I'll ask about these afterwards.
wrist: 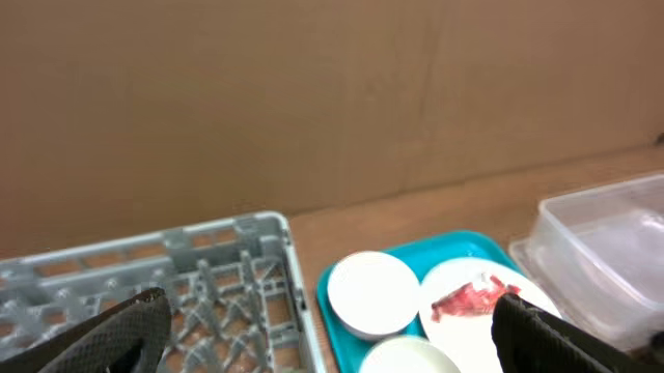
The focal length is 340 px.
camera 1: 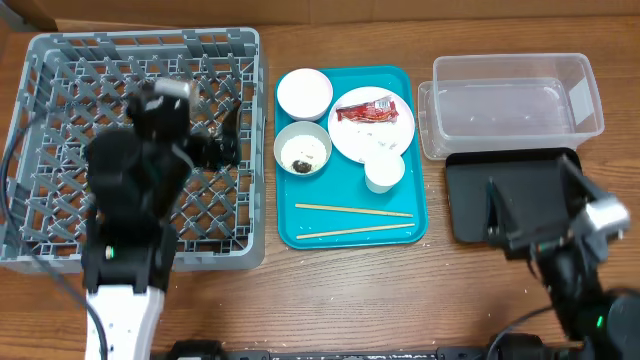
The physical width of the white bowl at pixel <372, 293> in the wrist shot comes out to 11.8 centimetres.
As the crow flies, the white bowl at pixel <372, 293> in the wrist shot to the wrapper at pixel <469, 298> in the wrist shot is 14.0 centimetres.
